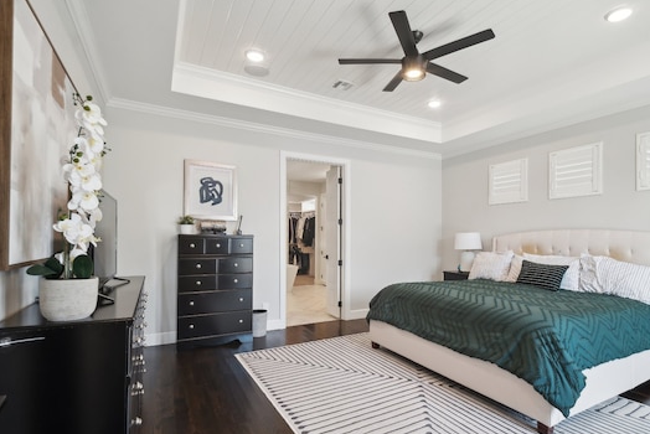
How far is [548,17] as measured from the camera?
2.63 m

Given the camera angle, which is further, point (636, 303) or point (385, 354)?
point (385, 354)

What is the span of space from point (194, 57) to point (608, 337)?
160 inches

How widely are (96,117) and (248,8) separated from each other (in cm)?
160

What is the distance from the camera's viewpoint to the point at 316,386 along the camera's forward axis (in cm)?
272

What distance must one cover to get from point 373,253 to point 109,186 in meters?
3.38

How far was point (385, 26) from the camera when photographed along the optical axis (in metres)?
2.83

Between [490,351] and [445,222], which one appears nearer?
[490,351]

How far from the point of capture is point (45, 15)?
1.98m

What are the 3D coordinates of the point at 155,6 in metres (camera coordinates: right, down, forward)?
(-1.03, -1.29, 2.32)

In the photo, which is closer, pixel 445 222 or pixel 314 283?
pixel 445 222

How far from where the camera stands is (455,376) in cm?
253

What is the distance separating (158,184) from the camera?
4.03 m

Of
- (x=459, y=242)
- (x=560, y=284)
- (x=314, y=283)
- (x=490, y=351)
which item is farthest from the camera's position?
(x=314, y=283)

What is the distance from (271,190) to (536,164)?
3.43 meters

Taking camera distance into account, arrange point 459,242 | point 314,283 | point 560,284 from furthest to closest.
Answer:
point 314,283 > point 459,242 > point 560,284

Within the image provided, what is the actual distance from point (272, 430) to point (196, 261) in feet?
6.93

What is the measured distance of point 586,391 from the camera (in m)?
2.03

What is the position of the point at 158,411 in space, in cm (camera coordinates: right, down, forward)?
(-112, 133, 241)

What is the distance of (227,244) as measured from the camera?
12.8 feet

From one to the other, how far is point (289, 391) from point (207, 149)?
290 centimetres

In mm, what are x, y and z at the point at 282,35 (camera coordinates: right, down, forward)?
(-341, -1501, 3041)

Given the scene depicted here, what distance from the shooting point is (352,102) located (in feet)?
14.4
